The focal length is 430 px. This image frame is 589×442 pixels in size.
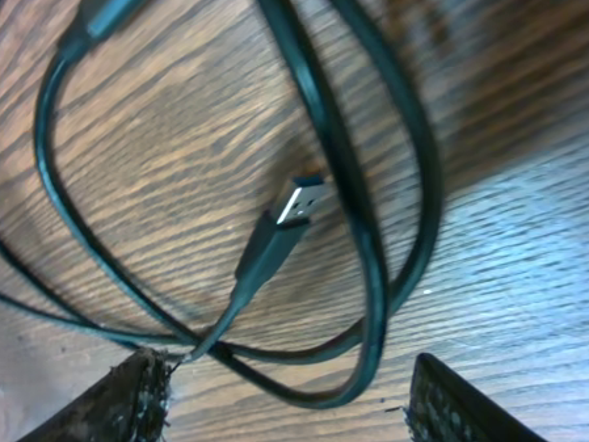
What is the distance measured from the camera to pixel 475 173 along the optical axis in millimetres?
99

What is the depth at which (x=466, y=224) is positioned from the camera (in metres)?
0.108

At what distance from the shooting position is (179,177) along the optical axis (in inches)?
5.19

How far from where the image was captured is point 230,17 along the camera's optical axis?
0.317ft

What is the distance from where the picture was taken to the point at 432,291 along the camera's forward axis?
12.5 centimetres

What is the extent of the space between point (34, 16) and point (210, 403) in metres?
0.183

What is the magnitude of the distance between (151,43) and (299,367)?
129 millimetres

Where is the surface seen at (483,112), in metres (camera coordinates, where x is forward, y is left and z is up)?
(0.090, -0.040, 0.023)

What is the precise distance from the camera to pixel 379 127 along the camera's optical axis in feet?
0.329

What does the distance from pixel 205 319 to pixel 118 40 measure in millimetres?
109

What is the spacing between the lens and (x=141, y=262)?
0.543ft

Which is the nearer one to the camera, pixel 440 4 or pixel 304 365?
pixel 440 4

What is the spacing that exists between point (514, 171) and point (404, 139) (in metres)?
0.026

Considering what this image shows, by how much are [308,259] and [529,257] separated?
61 mm

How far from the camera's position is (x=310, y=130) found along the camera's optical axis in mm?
107

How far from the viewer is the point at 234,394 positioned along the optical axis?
0.203 meters

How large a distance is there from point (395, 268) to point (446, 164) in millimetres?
37

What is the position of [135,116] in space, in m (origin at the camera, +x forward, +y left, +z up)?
(0.123, 0.046, 0.031)

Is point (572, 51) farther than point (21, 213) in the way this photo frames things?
No

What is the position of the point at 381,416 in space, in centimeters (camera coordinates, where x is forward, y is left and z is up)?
(17.2, -3.5, -7.9)

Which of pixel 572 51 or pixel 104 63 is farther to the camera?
pixel 104 63

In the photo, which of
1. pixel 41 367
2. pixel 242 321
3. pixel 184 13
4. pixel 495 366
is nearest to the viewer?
pixel 184 13

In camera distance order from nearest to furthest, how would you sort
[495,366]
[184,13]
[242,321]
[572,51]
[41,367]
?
[572,51] → [184,13] → [495,366] → [242,321] → [41,367]
